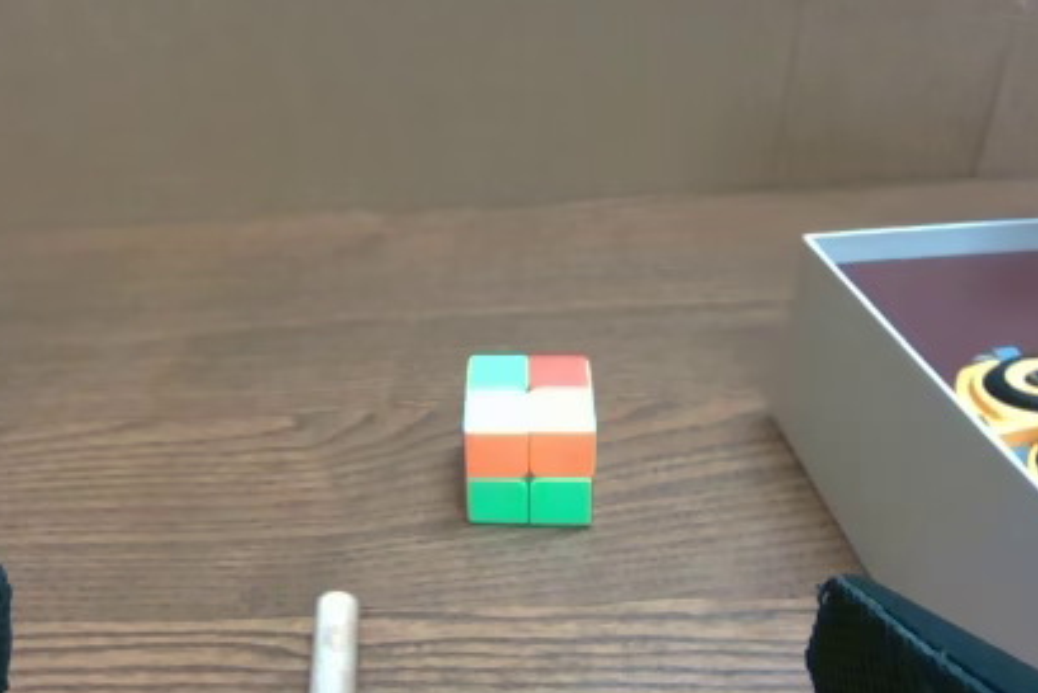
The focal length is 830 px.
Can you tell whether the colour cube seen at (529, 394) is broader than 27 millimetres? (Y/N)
Y
